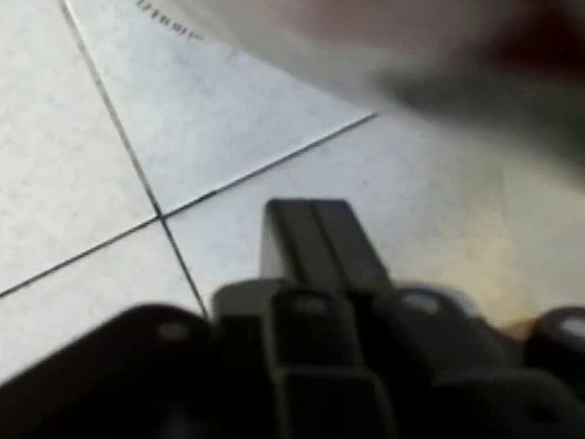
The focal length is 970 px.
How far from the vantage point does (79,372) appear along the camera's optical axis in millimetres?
110

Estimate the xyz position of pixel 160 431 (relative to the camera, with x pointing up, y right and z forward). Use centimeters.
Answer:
(-2.6, -1.6, 11.8)

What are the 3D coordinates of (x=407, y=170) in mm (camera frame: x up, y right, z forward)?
(14, 32, 284)

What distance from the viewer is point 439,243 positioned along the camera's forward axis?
29.3 centimetres

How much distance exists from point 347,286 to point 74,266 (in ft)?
0.451

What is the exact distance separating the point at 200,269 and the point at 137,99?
0.170 ft

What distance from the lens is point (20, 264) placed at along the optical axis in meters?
0.254

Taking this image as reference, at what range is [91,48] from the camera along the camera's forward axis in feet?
0.808

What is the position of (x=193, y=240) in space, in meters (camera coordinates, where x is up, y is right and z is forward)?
(-0.006, -0.028, 0.269)

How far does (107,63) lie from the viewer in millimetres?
249

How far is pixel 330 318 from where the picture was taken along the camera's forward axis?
0.419ft

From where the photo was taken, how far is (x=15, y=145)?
24.6 centimetres

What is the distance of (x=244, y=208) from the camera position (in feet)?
0.893

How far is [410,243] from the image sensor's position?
290 millimetres
